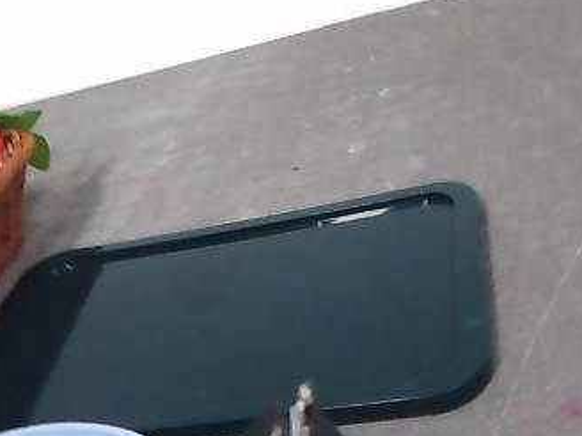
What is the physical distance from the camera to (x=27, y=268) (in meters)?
0.501

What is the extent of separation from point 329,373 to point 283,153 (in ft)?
0.777

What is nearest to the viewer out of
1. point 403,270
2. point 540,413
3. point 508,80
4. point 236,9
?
point 540,413

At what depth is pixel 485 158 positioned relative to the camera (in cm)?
45.1

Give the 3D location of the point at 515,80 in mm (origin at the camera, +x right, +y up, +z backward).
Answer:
(145, 89, -525)

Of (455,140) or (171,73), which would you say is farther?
(171,73)

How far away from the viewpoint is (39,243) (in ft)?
1.731

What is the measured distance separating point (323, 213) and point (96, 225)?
168 millimetres

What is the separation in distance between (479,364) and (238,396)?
10.0 centimetres

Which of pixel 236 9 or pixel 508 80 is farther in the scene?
pixel 236 9

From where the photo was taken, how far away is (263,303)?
0.385 meters

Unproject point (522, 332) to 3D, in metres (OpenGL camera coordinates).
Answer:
(0.093, -0.046, -0.320)

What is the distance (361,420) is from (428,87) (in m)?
0.313

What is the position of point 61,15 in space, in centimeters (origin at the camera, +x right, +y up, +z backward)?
(-21.7, 19.2, -77.4)

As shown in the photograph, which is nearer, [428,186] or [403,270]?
[403,270]

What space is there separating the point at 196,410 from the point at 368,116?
279mm

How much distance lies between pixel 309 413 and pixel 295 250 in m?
0.297

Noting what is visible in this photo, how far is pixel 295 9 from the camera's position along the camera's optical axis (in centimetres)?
74.7

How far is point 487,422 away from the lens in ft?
0.932

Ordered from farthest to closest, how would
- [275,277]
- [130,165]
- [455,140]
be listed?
[130,165] → [455,140] → [275,277]

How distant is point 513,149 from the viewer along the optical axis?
0.449m

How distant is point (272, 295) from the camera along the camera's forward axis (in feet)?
1.275

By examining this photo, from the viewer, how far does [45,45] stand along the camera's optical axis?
0.791 m
